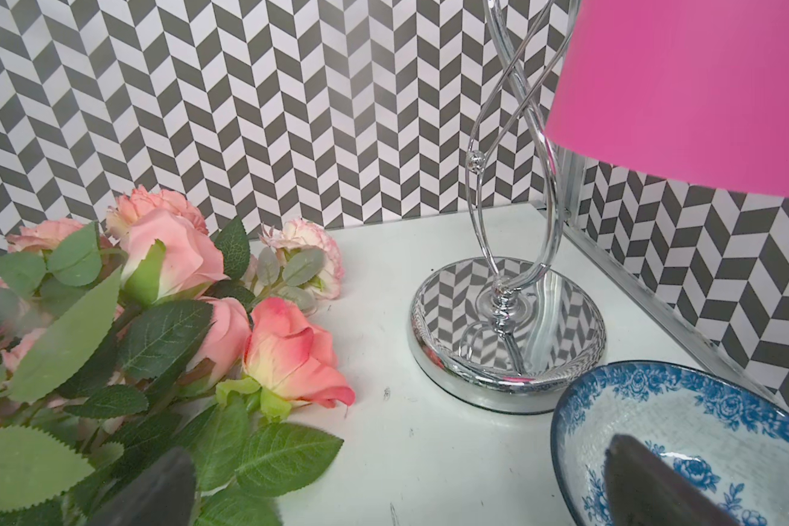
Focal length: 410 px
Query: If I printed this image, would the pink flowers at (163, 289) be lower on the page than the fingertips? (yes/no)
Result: no
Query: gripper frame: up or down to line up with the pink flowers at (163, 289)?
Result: down
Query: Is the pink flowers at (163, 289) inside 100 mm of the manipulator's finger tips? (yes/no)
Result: no
